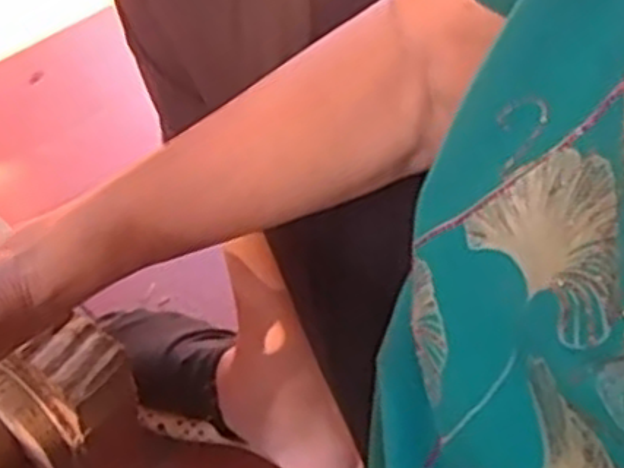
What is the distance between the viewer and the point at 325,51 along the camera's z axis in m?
0.408

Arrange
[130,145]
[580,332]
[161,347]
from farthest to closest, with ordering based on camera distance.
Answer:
[130,145] → [161,347] → [580,332]

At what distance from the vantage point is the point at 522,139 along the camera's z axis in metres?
0.303

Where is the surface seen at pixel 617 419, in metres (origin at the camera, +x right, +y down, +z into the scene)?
(0.073, 0.045, 0.233)

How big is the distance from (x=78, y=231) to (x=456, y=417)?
18.3cm

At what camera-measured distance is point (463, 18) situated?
36.8 cm

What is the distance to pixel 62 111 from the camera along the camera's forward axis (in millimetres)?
877

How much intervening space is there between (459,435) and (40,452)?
0.826 ft

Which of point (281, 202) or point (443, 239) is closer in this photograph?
point (443, 239)

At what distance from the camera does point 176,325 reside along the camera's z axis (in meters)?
0.678

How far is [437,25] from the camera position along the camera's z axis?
379 mm

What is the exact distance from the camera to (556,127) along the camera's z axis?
0.966ft

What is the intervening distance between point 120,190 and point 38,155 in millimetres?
469

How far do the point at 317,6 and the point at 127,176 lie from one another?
0.126 meters

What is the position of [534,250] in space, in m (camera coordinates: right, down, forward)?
(0.071, 0.005, 0.306)

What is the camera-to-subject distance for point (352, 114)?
40.1 cm

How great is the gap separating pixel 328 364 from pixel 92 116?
1.631 feet

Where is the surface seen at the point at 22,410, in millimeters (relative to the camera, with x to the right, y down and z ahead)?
(-151, 93, 457)

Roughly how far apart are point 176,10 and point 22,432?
0.234 m

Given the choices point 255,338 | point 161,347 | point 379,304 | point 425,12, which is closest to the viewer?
point 425,12

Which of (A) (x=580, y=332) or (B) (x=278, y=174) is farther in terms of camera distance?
(B) (x=278, y=174)

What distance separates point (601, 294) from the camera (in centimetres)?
27.1

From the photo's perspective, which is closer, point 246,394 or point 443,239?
point 443,239
